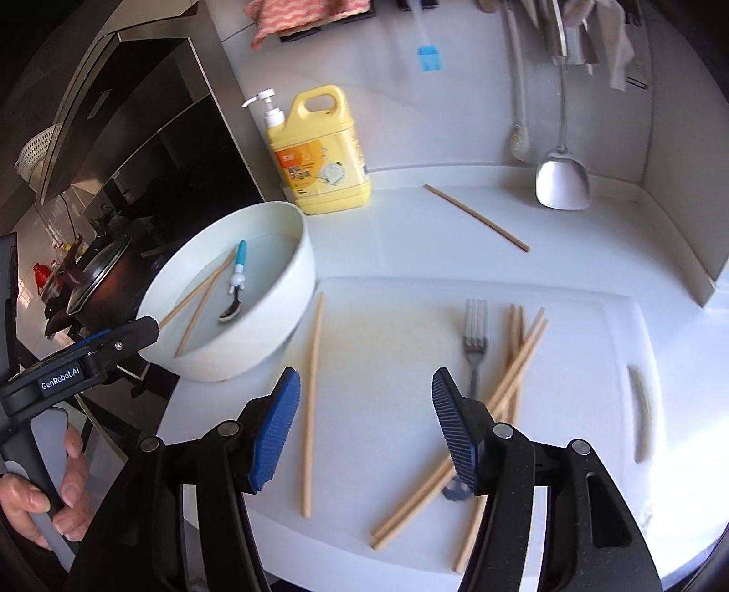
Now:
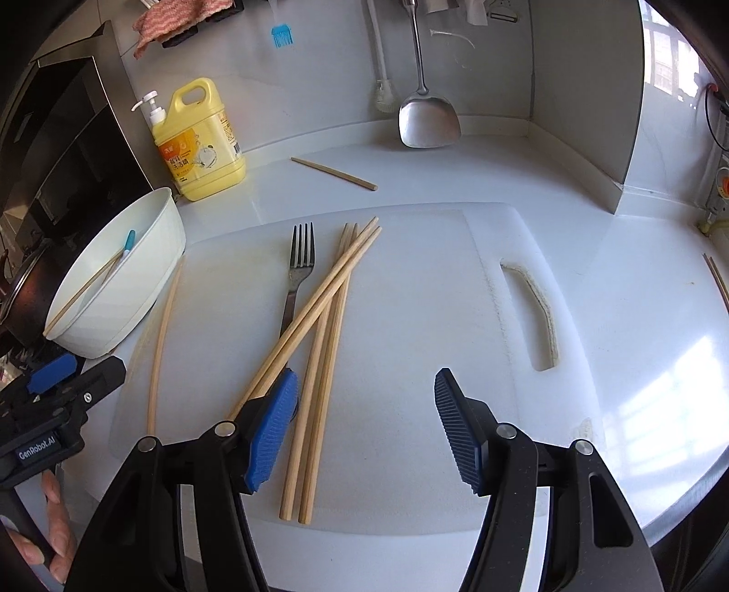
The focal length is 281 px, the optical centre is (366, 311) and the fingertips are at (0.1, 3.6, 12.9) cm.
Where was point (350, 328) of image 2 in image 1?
[525, 421]
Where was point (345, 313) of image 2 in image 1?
[521, 405]
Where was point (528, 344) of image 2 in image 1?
[634, 442]
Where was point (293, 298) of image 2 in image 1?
[473, 382]
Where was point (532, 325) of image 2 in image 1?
[639, 424]
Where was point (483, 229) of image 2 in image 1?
[617, 327]
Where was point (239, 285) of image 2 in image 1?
[408, 353]
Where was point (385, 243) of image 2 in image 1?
[550, 337]
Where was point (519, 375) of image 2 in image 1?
[625, 467]
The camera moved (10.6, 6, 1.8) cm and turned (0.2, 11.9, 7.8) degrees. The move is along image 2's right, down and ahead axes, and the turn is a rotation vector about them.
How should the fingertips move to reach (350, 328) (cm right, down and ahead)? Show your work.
In image 1: (525, 421)
Lens distortion: too large to triangulate
Depth by eye: about 18.9 cm
Right of the camera = (x - centre x) * depth / focal length = (350 - 366) * 18.9 / 281 = -1.1 cm
Down from the camera = (y - centre y) * depth / focal length = (328 - 311) * 18.9 / 281 = 1.1 cm
From the fingertips = (right, down, depth) - fingertips = (-1.1, 1.1, 18.9) - (0.1, 3.6, 12.9) = (-1.2, -2.5, 6.0) cm
Would the fingertips close on that exact spot? no
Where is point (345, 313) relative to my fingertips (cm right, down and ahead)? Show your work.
In image 1: (521, 405)
Lens distortion: too large to triangulate
Depth by eye: about 19.7 cm
Right of the camera = (x - centre x) * depth / focal length = (345 - 366) * 19.7 / 281 = -1.5 cm
Down from the camera = (y - centre y) * depth / focal length = (313 - 311) * 19.7 / 281 = 0.1 cm
From the fingertips = (right, down, depth) - fingertips = (-1.5, 0.1, 19.7) - (0.1, 3.6, 12.9) = (-1.6, -3.5, 6.8) cm
Would the fingertips close on that exact spot? no
